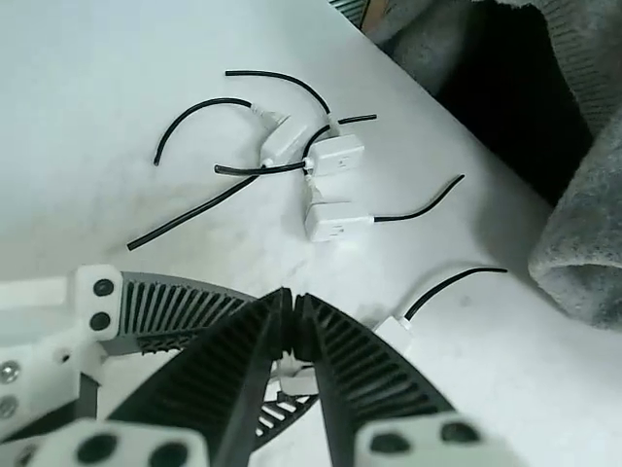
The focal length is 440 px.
Looking through the camera, the white outlet block at [394, 330] is about 34.7 centimetres away.
In camera coordinates, the loose plug at [281, 142] has a depth of 39.0 centimetres.
The depth of the surface at [323, 135] is 43.3 centimetres.
Out of the surface at [26, 309] and the surface at [103, 191], closest to the camera is the surface at [26, 309].
The distance from the loose plug at [281, 142] to the white outlet block at [394, 330] is 18.5 centimetres.
Measured in 3D, the distance from the surface at [323, 135] to the surface at [26, 309] is 33.9 centimetres.
